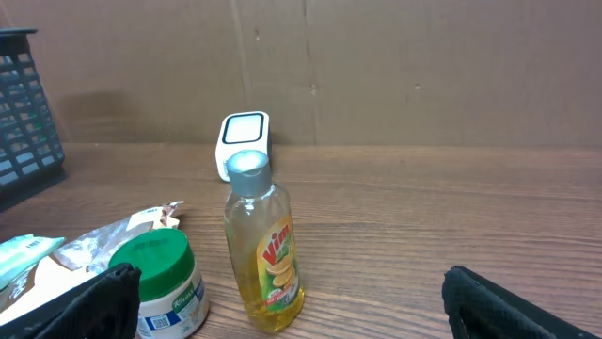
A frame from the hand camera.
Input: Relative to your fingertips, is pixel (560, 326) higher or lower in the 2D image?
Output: lower
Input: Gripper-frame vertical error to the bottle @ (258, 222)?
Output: down 5.8 centimetres
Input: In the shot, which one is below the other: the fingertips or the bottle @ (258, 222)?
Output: the fingertips
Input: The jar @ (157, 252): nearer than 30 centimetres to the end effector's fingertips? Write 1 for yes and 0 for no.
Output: 1
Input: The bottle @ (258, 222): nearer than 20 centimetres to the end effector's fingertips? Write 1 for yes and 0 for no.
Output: 1
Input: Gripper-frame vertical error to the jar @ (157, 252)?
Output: down 10.3 centimetres
